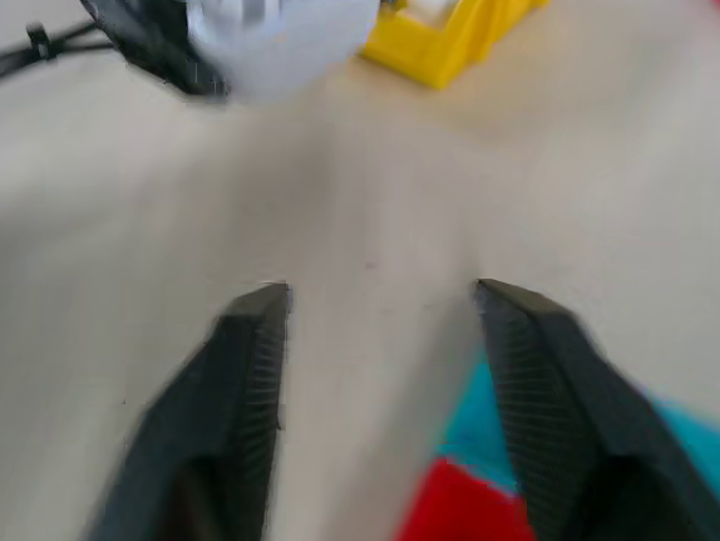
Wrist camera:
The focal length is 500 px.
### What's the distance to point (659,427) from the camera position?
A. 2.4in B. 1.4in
A.

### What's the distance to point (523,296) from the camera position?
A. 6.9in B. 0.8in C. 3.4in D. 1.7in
C.

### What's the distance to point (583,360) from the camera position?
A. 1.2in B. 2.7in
B.

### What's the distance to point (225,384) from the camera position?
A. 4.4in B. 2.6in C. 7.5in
B.

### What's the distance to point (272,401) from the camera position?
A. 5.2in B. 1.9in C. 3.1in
C.

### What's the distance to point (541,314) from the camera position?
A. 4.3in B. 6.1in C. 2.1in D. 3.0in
D.

